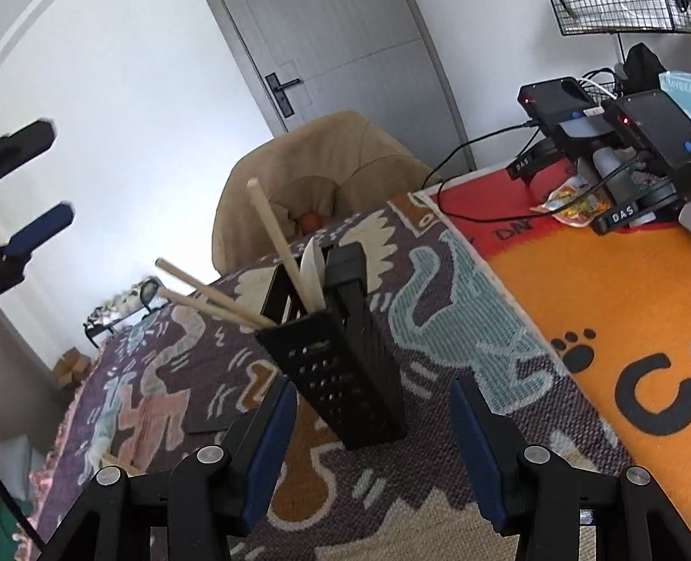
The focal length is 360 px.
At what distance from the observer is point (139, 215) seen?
169.4 centimetres

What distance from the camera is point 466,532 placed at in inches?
5.90

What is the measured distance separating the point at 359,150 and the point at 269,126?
1079 mm

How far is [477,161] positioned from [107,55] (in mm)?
1944

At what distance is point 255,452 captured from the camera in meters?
0.076

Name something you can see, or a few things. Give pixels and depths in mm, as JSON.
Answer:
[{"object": "utensil holder", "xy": [336, 347], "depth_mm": 179}, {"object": "rug", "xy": [424, 534], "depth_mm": 159}, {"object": "white utensil blade", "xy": [314, 274], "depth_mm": 166}, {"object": "orange mat", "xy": [629, 312], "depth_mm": 214}]

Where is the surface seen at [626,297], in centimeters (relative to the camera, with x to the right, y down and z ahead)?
(22.2, 1.2, 22.4)

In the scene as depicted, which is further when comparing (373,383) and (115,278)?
(115,278)

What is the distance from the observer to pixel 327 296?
17.6cm

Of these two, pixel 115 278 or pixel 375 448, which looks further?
pixel 115 278

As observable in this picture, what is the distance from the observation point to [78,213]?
1633mm

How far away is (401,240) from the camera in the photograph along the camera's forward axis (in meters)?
0.438

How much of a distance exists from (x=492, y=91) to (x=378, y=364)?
1232mm

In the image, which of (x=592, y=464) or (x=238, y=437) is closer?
(x=238, y=437)

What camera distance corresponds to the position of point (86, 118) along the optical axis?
138.7cm

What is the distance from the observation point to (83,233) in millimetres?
1696

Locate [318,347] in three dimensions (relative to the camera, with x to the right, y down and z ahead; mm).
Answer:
(-14, 34, 180)

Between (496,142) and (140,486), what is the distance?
1490mm
